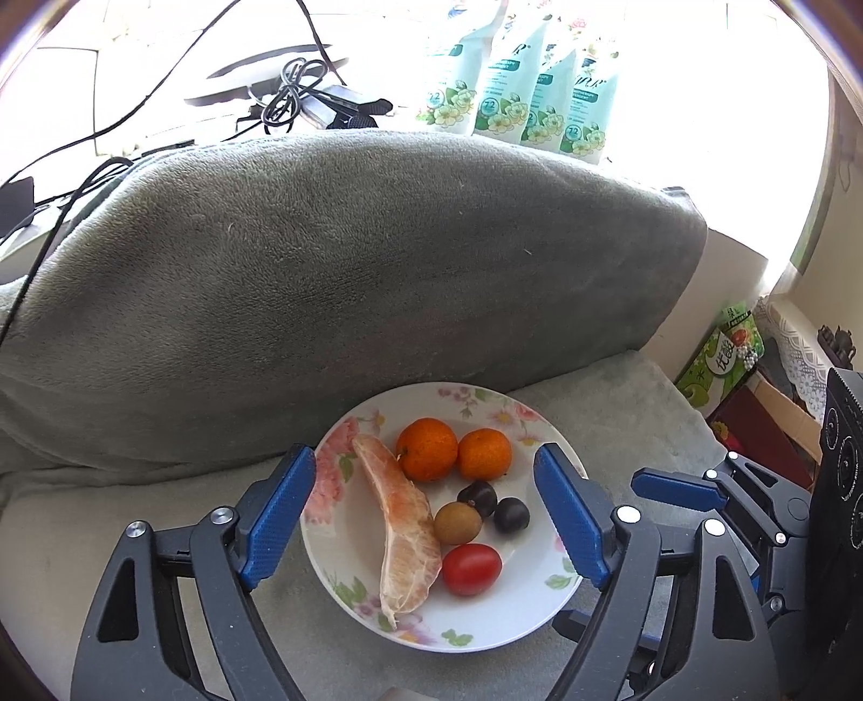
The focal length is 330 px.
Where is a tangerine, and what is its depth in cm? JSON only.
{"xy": [426, 446], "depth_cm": 19.2}
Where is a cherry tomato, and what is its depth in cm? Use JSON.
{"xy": [472, 568], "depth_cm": 14.7}
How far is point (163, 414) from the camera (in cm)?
13.8
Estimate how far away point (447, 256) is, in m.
0.161
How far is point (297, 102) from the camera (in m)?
0.154
